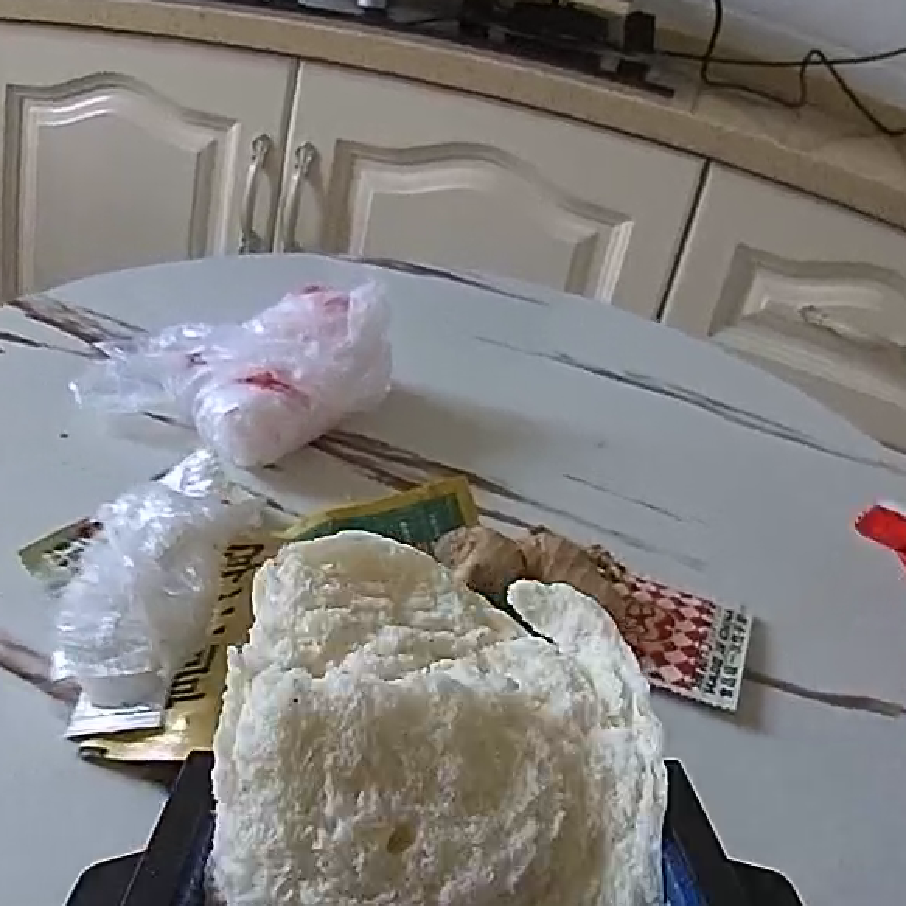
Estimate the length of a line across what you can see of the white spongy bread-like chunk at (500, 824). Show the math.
Physical size ≈ 4.7 cm
Endpoints: (211, 814), (661, 831)
Apparent size = √((661 − 211)² + (831 − 814)²) = 450 px
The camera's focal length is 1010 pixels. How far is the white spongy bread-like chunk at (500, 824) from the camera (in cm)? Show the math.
Distance = focal length × physical size / apparent size = 1010 × 4.7 / 450 = 10.5 cm
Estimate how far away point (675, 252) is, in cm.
98.9
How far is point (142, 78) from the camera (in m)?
1.008
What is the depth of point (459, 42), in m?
0.998
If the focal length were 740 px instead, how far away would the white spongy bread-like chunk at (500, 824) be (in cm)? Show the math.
Distance = focal length × physical size / apparent size = 740 × 4.7 / 450 = 7.7 cm
